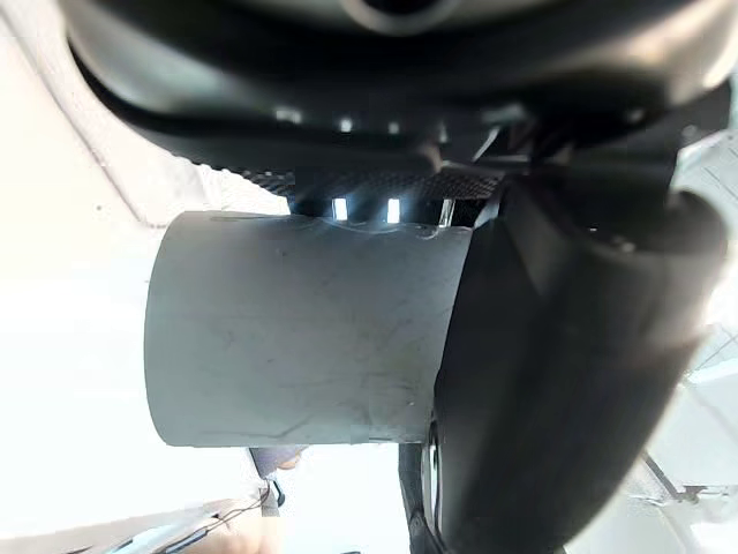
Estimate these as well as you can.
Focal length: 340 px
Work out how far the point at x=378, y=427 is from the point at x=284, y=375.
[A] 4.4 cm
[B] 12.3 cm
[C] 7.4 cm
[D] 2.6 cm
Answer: [D]
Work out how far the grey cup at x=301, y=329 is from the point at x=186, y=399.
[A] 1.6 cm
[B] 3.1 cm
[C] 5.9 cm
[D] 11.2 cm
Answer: [B]
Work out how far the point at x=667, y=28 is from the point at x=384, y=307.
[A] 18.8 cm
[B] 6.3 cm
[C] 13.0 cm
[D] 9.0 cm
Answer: [B]
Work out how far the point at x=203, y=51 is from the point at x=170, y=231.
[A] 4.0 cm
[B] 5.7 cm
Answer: [B]
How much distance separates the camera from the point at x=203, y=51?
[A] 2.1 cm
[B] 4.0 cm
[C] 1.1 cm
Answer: [B]
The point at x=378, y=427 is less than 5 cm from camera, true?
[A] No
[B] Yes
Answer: [A]
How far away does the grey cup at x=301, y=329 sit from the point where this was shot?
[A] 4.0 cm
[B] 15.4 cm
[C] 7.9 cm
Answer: [C]
